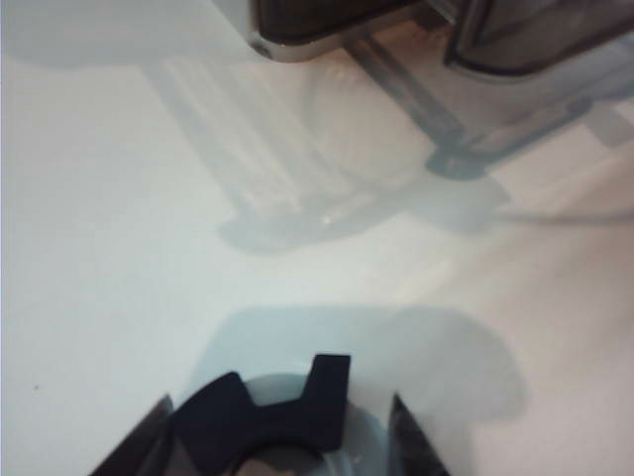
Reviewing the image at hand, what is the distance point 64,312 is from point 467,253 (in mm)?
117

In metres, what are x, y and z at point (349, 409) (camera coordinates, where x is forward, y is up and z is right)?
(0.114, -0.043, 0.006)

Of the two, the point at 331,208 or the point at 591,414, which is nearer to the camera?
the point at 591,414

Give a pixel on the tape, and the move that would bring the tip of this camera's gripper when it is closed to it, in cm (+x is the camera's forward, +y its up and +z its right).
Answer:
(282, 417), offset (0.4, -0.1, 0.0)

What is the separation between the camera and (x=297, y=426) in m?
0.098

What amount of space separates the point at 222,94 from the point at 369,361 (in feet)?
0.364

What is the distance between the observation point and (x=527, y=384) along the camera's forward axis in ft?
0.395

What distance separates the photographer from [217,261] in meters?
0.133

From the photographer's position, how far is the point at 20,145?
0.493 feet

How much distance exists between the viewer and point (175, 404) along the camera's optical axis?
113 mm

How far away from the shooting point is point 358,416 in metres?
0.114

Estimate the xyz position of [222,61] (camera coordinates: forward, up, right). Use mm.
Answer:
(177, 70, -40)

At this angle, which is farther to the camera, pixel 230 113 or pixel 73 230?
pixel 230 113

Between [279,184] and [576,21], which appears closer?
[576,21]

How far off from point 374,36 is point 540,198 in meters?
0.097

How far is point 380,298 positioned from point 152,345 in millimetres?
64

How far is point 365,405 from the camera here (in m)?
0.115

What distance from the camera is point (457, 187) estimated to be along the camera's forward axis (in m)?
0.153
